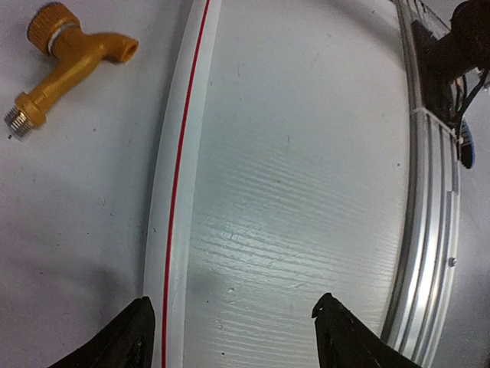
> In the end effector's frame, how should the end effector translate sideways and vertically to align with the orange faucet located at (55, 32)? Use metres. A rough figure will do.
Left 0.13 m, up 0.12 m
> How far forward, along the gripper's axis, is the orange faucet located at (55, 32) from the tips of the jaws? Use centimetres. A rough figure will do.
10 cm
